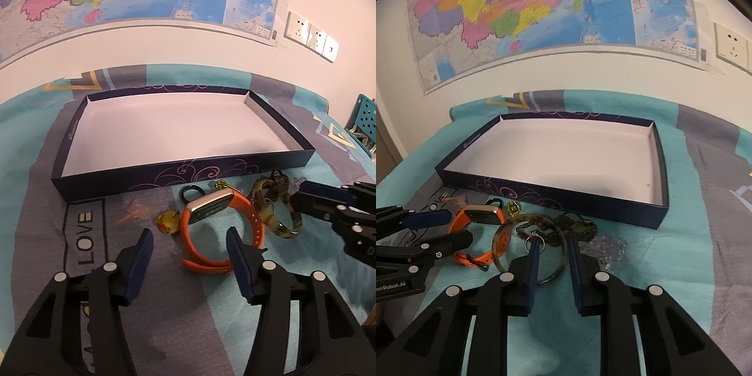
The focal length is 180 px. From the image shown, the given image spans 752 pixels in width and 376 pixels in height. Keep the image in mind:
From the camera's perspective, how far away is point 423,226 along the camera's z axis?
0.466 feet

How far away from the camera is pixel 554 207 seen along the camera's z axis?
6.89 inches

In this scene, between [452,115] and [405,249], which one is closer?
[405,249]

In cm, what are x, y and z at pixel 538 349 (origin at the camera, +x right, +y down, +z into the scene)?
(-1.6, 11.3, 8.5)

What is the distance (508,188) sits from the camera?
0.583ft

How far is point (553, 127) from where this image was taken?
30.8 centimetres

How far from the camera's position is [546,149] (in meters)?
0.259

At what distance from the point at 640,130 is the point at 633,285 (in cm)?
23.8

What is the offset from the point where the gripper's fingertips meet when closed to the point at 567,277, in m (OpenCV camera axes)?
(0.011, 0.025, 0.001)

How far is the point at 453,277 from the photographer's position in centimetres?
12.8

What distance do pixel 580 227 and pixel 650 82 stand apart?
0.337 meters

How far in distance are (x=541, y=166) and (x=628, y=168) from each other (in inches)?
4.44

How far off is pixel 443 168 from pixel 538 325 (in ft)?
0.817

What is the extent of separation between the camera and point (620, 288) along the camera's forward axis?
0.066 meters

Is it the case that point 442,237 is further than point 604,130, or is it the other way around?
point 604,130

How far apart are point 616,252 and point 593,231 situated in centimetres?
2.7

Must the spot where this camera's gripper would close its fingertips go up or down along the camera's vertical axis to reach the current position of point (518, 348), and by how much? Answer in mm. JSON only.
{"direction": "down", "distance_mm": 70}

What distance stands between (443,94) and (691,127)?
0.785m

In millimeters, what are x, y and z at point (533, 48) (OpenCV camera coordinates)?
(-65, -333, 318)

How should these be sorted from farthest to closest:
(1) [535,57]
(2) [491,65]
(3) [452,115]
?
(3) [452,115] → (2) [491,65] → (1) [535,57]

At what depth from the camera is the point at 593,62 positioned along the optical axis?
30.8 centimetres

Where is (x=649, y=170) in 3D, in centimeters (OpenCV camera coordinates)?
(10.9, -2.3, 20.7)

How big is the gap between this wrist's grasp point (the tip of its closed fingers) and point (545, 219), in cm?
3.1

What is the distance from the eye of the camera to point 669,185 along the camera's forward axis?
18.6cm

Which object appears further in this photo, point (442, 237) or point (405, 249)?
point (442, 237)

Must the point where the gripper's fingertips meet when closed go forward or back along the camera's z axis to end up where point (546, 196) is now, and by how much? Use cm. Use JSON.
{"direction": "forward", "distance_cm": 4.0}

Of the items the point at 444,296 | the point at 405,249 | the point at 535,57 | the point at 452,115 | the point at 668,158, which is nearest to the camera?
the point at 444,296
